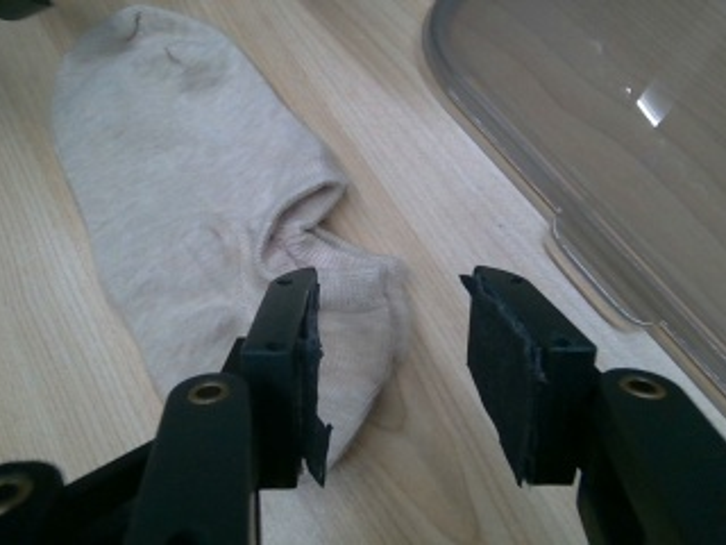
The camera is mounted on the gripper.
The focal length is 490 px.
(1) What's the distance from my viewpoint to the surface at (153, 246) (centimetres)? Reply in plain English.
Solution: Close to 17 centimetres.
(2) What is the depth value of the surface at (516, 155) (centimetres)? Reply in plain English.
Solution: Approximately 17 centimetres.
(3) Could you estimate how far the surface at (459, 434) is from the camera (centimetres)? Reply in plain English.
Solution: Roughly 15 centimetres.
(4) How far away from the viewer does the surface at (146, 185) sit (centimetres)? Reply in plain English.
Solution: Its depth is about 18 centimetres.
(5) what is distance of the surface at (711, 371) to the camera
In centimetres, please. Reply in plain English.
Solution: 15 centimetres from the camera.
